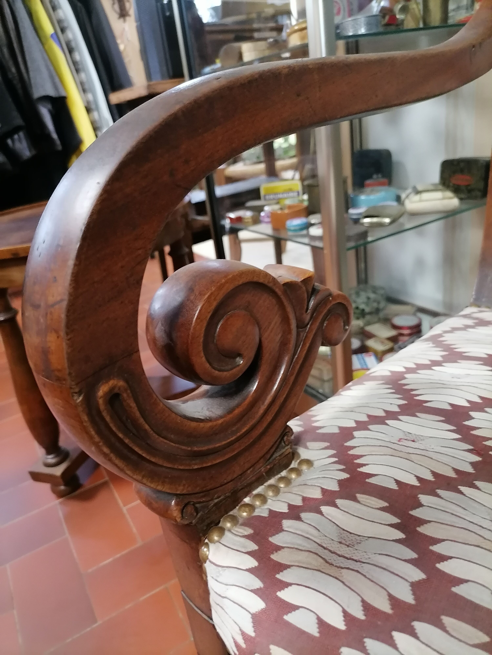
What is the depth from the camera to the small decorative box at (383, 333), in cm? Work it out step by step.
Edge pixels: (364, 328), (398, 334)
Actual size across the view ≈ 10.8 cm
Size in pixels = √((398 - 364)² + (334 - 328)²) = 35 px
Focal length ≈ 490 px
Distance from the camera = focal length × actual size / size in pixels = 490 × 10.8 / 35 = 151.2 cm
